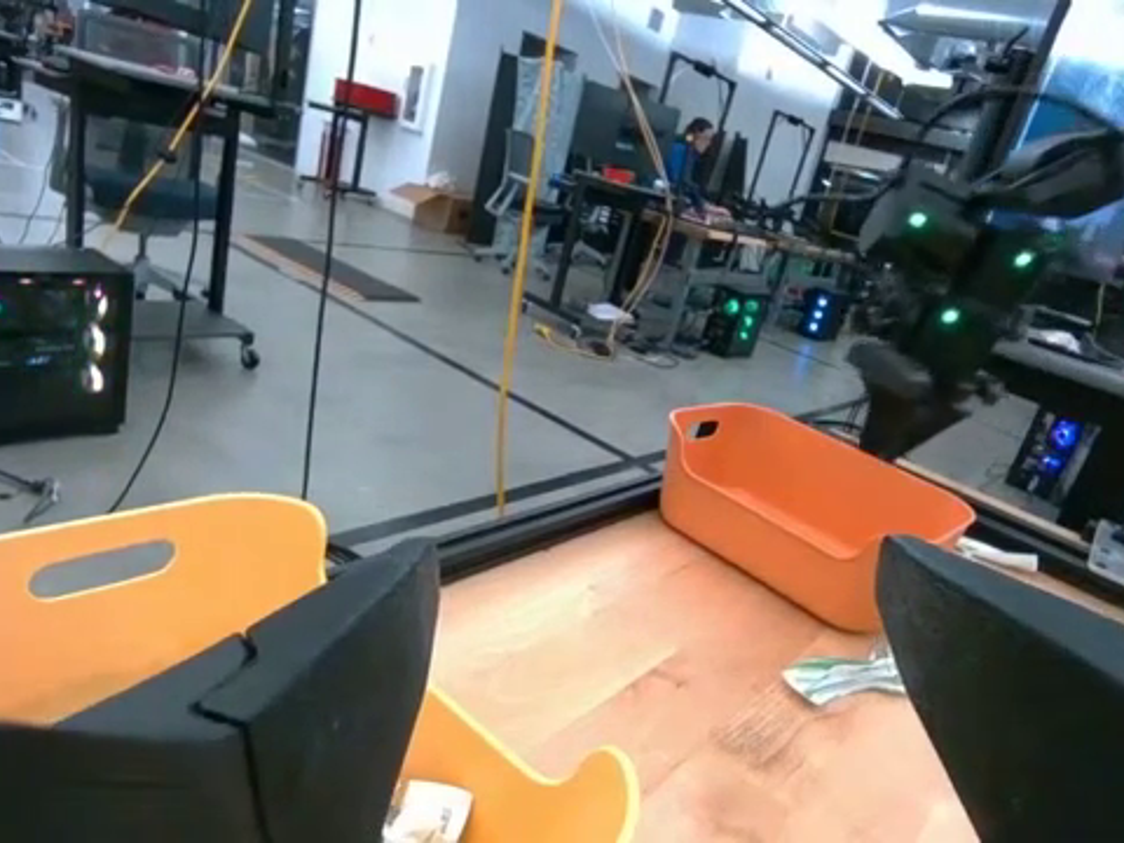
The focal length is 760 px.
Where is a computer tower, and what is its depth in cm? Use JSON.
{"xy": [8, 312], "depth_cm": 174.6}
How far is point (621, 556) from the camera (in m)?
0.502
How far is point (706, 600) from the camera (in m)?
0.479
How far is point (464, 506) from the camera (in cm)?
214.1
